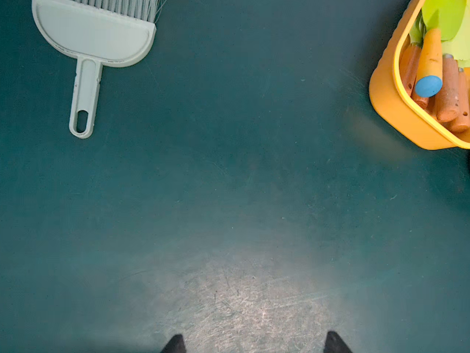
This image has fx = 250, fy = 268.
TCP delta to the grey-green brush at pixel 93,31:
left: 17.3 centimetres, up: 11.2 centimetres and forward: 24.6 centimetres
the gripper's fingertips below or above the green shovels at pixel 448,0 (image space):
below
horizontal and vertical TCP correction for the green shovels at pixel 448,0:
right: 25.1 centimetres and up: 15.1 centimetres
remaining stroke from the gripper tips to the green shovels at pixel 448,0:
32.7 centimetres
